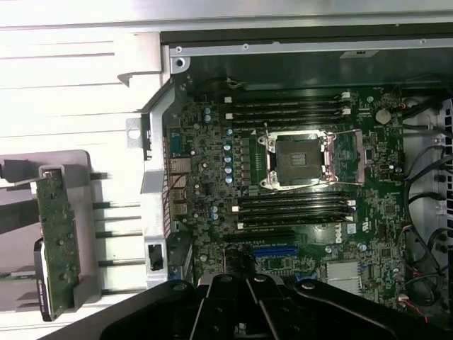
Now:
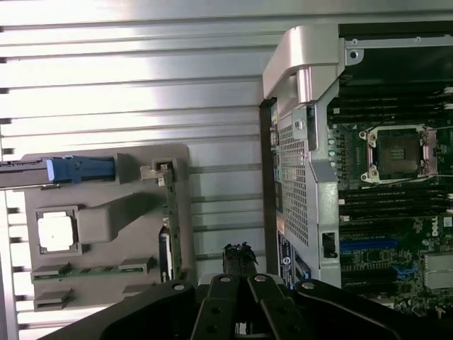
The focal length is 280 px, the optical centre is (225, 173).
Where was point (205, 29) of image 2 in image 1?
[105, 34]
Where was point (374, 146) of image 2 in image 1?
[273, 152]
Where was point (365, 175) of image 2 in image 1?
[265, 181]
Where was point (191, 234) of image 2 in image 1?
[92, 240]
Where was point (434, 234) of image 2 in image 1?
[337, 241]
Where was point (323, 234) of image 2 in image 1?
[150, 246]
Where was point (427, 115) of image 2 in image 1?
[328, 120]
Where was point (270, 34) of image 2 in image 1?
hidden
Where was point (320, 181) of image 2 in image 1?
[145, 192]
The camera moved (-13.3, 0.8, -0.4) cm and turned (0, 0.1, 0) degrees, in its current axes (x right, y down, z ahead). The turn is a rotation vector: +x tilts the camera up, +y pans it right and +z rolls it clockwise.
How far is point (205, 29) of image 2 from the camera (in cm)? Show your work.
Match in image 1: (105, 34)
Lens distortion: small
Corrected for the turn = (105, 34) rotated by (0, -0.1, 0) degrees = (104, 34)
Disparity in x = 104 - 205 = -101 px
Pixels from centre = 104 - 225 = -121 px
Depth = (focal length · move right - pixels from centre · move ahead) / disparity = (280 · (-13.3) - (-121) · (-0.4)) / (-101) = (-3724 - 48.4) / (-101) = -3772.4 / (-101) = 37.4 cm
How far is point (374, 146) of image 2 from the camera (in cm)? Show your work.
Match in image 1: (273, 152)
Lens distortion: small
Corrected for the turn = (273, 152) rotated by (0, -0.1, 0) degrees = (272, 152)
Disparity in x = 272 - 374 = -102 px
Pixels from centre = 272 - 225 = 47 px
Depth = (focal length · move right - pixels from centre · move ahead) / disparity = (280 · (-13.3) - 47 · (-0.4)) / (-102) = (-3724 - (-18.8)) / (-102) = -3705.2 / (-102) = 36.3 cm
